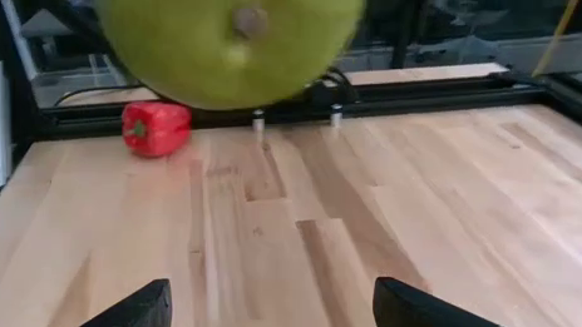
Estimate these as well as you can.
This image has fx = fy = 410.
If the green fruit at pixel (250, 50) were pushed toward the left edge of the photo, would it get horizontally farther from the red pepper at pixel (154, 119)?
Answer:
no
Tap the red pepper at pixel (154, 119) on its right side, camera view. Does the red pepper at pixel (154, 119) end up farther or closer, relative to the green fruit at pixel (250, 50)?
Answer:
farther
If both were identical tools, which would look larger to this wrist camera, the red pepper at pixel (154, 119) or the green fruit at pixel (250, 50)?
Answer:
the green fruit
